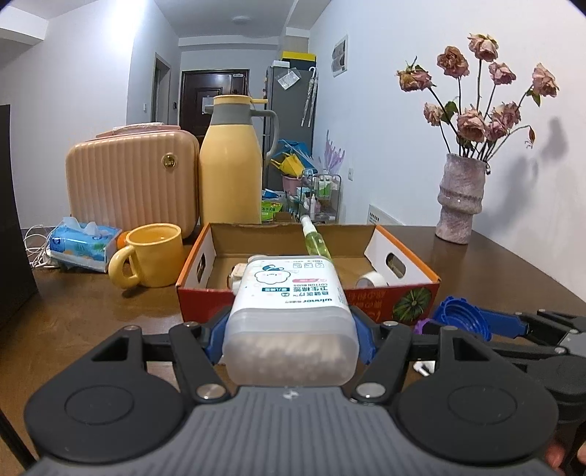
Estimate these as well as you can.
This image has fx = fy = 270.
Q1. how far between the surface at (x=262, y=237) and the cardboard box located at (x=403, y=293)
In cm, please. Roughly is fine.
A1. About 28 centimeters.

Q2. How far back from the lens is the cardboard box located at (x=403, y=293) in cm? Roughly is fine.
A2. About 31 centimeters.

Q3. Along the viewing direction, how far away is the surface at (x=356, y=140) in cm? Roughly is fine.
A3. About 187 centimeters.

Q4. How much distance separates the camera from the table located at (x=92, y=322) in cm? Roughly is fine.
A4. About 29 centimeters.

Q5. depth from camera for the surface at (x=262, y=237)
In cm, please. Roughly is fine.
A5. About 50 centimeters.

